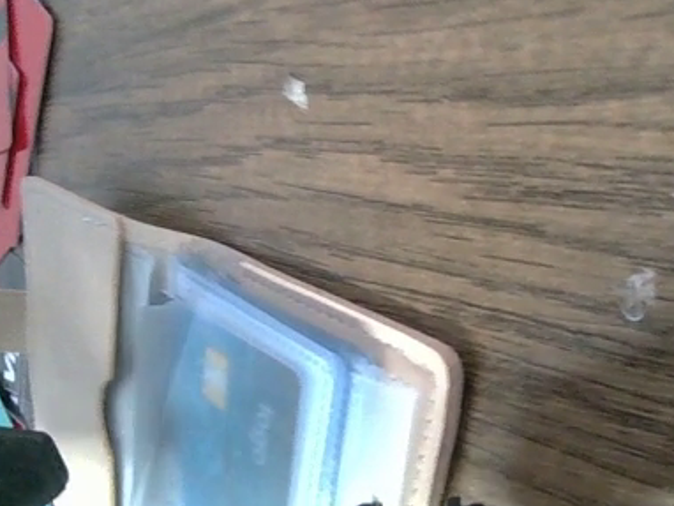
Query: Find the distance between the spot at <276, 265> and the camera. No need to be exact. Answer in a sentence.
Result: From the lens, the spot at <276, 265> is about 14 cm away.
Query: Judging from the image, how far is the spot at <509, 446> from the spot at <436, 459>? No need to be exact. Answer in a sentence.
Result: The spot at <509, 446> and the spot at <436, 459> sit about 1 cm from each other.
Query: What's the z-distance of the spot at <173, 434> from the camera? No need to be exact. Answer in a sentence.
Result: The z-distance from the camera to the spot at <173, 434> is 15 cm.
Query: Which sits further from the lens, the spot at <330, 335> or the spot at <563, 235>? Answer in a sentence.
Result: Looking at the spot at <563, 235> and the spot at <330, 335>, the one further back is the spot at <330, 335>.
Query: Range to the spot at <244, 355>? No need to be exact. Answer in a sentence.
Result: The z-distance from the camera to the spot at <244, 355> is 13 cm.
Query: What distance separates the spot at <509, 446> from the camera? No need to be exact. Answer in a sentence.
Result: In this image, the depth of the spot at <509, 446> is roughly 10 cm.
